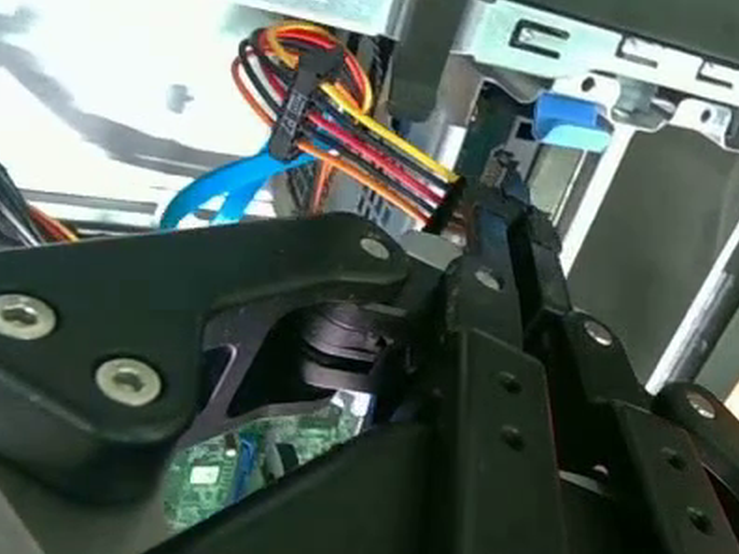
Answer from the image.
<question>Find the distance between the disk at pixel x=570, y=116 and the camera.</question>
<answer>roughly 161 mm</answer>
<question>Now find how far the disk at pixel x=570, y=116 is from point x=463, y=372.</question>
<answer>roughly 94 mm</answer>
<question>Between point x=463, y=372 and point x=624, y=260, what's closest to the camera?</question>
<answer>point x=463, y=372</answer>
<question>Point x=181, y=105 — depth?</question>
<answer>roughly 302 mm</answer>
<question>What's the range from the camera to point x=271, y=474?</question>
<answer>roughly 356 mm</answer>
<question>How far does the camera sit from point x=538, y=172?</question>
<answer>roughly 174 mm</answer>
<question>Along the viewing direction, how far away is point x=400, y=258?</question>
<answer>roughly 116 mm</answer>
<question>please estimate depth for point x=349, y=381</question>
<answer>roughly 112 mm</answer>
